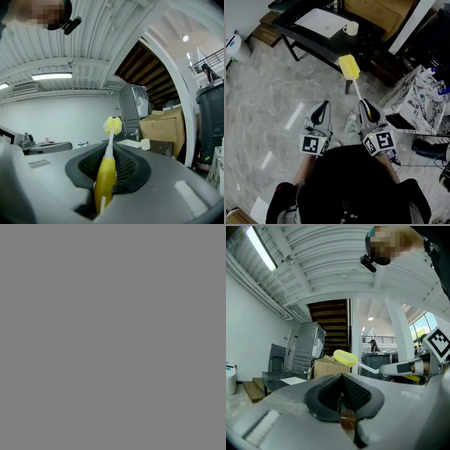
Measured from the camera, the cup seen at column 145, row 144 is 0.57 meters away.
The straight-line distance between the cup seen at column 145, row 144 and the point at column 74, row 146 is 2.66 meters.
Looking through the camera, the point at column 121, row 50 is about 1.15 meters away.
The camera is separated from the point at column 74, row 103 by 2.62 meters.
By my estimate, the point at column 84, row 127 is 2.56 meters from the camera.
